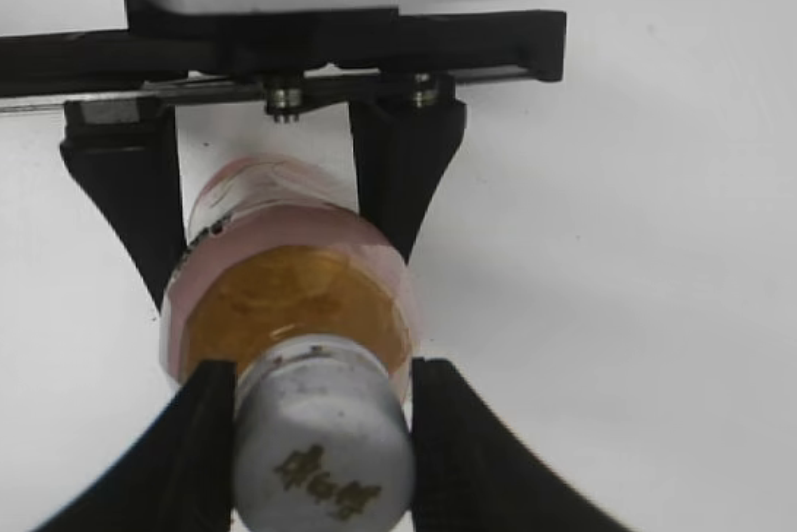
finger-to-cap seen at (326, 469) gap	0.7 inches
